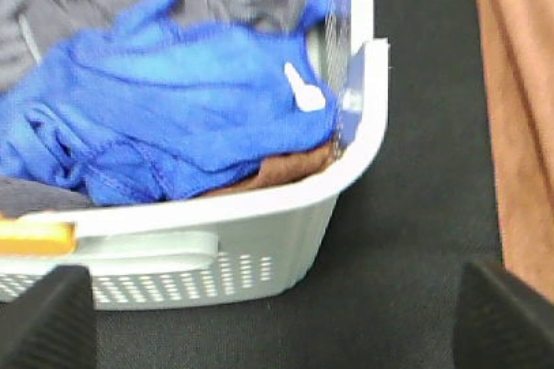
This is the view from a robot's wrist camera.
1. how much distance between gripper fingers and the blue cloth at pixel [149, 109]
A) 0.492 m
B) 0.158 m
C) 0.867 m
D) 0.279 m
D
